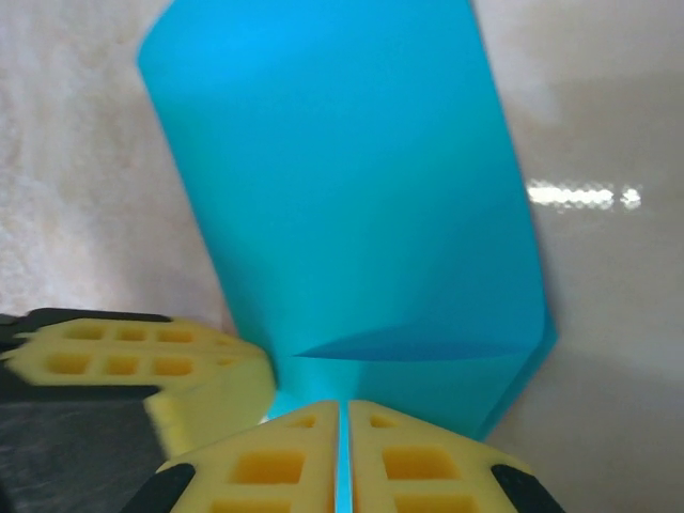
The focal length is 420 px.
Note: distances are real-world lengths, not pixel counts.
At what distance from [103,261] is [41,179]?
77 mm

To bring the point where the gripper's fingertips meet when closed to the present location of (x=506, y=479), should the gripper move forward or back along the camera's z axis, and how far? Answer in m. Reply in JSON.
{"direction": "back", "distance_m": 0.034}

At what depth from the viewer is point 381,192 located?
92 mm

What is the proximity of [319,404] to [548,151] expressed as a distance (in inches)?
2.53

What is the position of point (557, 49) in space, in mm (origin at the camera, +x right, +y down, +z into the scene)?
(35, -34, 67)

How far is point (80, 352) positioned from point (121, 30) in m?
0.12

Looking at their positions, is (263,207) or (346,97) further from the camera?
(263,207)

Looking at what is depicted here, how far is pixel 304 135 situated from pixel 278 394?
7.7cm

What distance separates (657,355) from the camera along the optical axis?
0.216ft

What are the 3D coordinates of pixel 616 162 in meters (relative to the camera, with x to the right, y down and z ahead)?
(0.043, -0.015, 0.065)

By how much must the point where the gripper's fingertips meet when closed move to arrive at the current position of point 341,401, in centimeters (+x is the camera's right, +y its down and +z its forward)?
(-0.1, 0.2, 1.8)

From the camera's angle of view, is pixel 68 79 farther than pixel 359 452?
Yes

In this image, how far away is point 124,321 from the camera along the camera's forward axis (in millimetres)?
124

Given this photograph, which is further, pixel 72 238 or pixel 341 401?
pixel 72 238

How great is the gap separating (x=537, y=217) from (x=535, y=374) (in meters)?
0.03

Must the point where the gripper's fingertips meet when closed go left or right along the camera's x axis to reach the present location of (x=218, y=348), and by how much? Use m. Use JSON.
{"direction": "left", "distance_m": 0.036}

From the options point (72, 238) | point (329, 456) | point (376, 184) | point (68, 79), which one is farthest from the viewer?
point (72, 238)

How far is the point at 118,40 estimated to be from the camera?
0.492 feet

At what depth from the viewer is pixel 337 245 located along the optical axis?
10.3cm

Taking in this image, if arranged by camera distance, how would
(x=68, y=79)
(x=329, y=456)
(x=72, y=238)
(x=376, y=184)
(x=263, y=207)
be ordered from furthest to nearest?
(x=72, y=238), (x=68, y=79), (x=263, y=207), (x=376, y=184), (x=329, y=456)

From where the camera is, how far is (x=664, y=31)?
59 millimetres

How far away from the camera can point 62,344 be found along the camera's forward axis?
10.4 centimetres

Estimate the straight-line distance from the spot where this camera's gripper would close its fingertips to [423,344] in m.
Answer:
0.02

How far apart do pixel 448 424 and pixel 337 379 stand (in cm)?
3.2

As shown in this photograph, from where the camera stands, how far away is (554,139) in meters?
0.07

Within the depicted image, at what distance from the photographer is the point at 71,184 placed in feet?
0.66

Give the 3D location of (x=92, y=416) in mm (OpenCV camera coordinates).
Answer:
(-51, 32, 84)
